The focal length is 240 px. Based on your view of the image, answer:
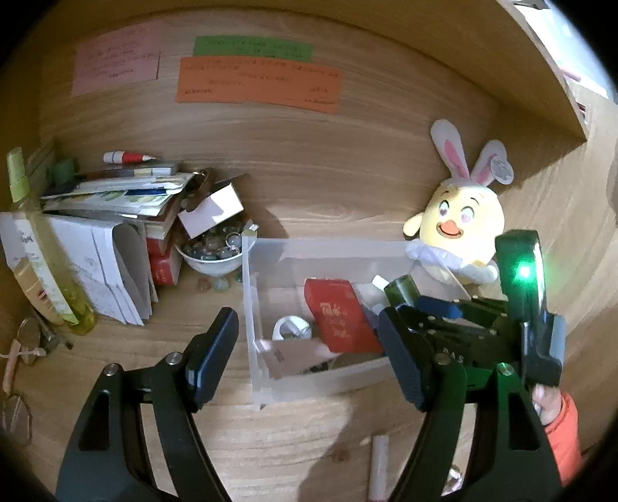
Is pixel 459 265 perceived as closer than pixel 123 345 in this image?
No

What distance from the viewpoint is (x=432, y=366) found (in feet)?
0.224

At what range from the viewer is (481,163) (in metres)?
0.315

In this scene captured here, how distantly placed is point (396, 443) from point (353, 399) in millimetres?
68

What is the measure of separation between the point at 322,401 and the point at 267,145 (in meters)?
0.308

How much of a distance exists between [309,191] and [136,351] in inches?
12.37

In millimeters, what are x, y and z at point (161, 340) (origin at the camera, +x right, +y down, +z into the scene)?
(-160, 99, 208)

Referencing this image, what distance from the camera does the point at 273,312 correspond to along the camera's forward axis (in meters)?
0.274

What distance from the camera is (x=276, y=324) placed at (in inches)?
9.04

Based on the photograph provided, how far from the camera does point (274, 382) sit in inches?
5.39

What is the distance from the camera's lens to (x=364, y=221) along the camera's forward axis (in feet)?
1.337

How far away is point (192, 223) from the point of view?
245 millimetres

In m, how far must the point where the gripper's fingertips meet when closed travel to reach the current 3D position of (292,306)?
0.163

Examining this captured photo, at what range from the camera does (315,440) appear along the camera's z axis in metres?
0.162

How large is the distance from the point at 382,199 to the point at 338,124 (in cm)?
15.3

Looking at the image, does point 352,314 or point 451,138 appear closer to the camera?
point 352,314

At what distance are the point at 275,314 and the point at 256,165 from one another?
197 millimetres

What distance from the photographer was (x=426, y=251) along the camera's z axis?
12.73 inches

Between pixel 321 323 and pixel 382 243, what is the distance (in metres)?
0.139

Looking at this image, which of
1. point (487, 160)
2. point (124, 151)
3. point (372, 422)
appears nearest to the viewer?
point (372, 422)

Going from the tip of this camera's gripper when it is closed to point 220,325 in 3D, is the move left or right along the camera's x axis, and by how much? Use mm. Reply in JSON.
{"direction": "left", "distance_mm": 37}

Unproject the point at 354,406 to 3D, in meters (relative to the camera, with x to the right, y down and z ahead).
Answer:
(0.046, 0.155, 0.194)

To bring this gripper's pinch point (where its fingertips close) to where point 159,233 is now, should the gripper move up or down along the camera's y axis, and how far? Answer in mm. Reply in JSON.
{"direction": "up", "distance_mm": 51}

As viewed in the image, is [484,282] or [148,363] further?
[484,282]

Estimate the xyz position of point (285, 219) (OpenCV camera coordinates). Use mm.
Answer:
(-36, -47, 366)

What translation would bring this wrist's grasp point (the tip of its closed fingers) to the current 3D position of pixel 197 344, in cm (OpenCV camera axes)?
(-4.3, 0.2, -5.1)

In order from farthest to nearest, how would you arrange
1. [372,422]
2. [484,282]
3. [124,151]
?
[484,282], [124,151], [372,422]
